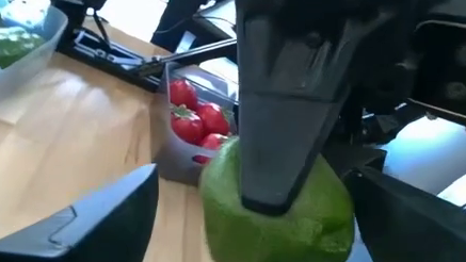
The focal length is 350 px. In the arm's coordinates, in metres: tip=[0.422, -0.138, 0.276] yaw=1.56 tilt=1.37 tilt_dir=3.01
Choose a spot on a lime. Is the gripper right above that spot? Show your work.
Lime: at (278, 215)
Going straight down, the gripper lands at: (254, 183)
Offset right in the picture ≈ -0.002 m
Offset up in the picture ≈ -0.022 m
Picture right, in the arm's axes = (cos(yaw), sin(yaw)) = (cos(1.56), sin(1.56)) = (0.011, 1.000)
Picture up, in the arm's axes = (-sin(yaw), cos(yaw)) = (-1.000, 0.011)
Move = offset right × picture right + offset up × picture up = -0.002 × (0.011, 1.000) + (-0.022) × (-1.000, 0.011) = (0.022, -0.002) m
Goal = tip + move = (0.422, -0.138) + (0.022, -0.002) = (0.444, -0.140) m
Length of the move = √(0.022² + (-0.002)²) = 0.022 m
Lined up (within 0.02 m)? 0.022 ≥ 0.02, so no
